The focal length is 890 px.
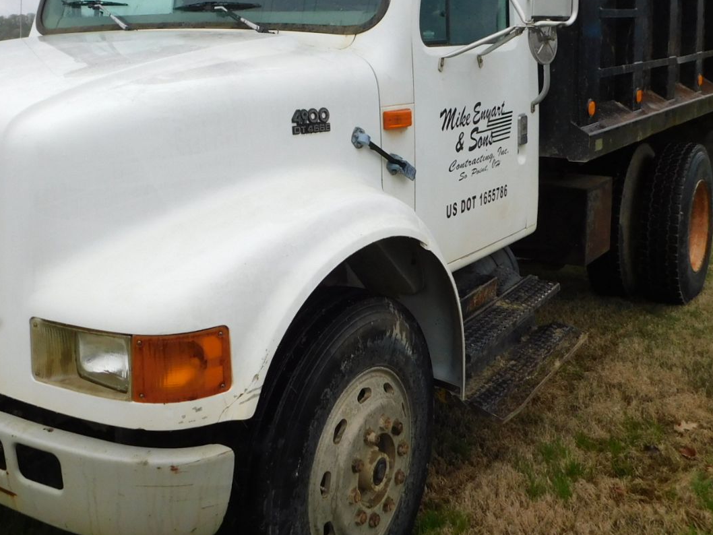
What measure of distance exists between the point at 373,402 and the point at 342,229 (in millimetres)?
585

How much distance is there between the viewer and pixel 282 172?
2.65 metres

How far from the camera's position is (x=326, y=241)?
2457mm

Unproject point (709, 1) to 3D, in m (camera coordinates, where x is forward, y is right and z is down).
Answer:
(6.34, 2.47, -1.87)

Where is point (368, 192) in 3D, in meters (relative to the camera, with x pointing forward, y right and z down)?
(2.82, 0.04, -0.24)

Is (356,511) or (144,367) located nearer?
(144,367)

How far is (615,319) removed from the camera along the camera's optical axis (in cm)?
565

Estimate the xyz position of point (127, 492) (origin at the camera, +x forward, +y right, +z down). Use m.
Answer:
(2.16, -0.56, 0.54)

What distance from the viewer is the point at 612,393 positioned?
4532 mm

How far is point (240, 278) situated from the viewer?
7.13ft

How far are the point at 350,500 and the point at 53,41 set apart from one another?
2.03 metres

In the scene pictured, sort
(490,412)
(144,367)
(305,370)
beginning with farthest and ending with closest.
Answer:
(490,412) → (305,370) → (144,367)

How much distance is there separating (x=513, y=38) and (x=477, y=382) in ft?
4.31

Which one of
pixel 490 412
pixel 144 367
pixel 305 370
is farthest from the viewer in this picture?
pixel 490 412

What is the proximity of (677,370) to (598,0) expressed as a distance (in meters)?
1.95

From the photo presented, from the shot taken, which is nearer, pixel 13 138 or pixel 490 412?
pixel 13 138

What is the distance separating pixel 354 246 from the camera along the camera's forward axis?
8.24 ft

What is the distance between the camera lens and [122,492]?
7.09 ft

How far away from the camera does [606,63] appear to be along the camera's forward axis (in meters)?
4.62

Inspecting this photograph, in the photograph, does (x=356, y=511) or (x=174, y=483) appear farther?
(x=356, y=511)

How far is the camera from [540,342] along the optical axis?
4.17 m

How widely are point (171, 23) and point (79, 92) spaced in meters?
1.09

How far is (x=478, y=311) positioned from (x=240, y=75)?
5.64ft
